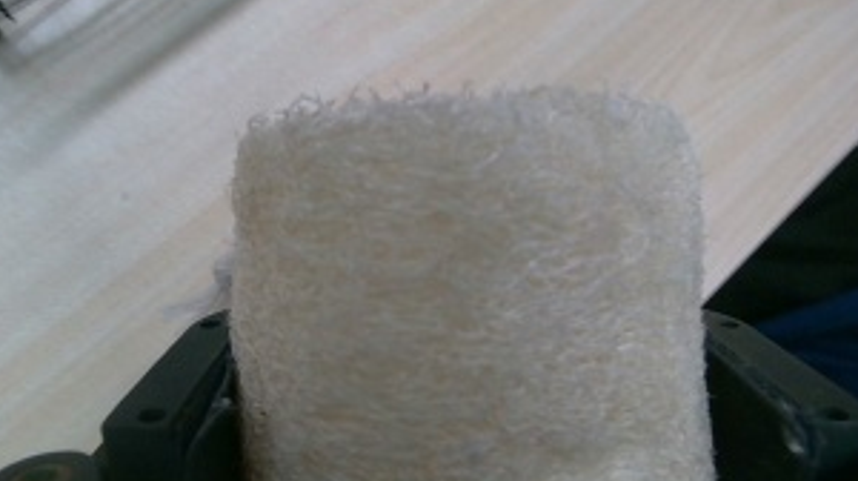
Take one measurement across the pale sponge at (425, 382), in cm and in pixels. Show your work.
True size ≈ 5.5 cm
Edges: (245, 398), (701, 358)
Size in pixels = √((701 - 245)² + (398 - 358)²) = 458 px
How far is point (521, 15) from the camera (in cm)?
20.3
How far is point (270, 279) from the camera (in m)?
0.071
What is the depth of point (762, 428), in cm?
7.4
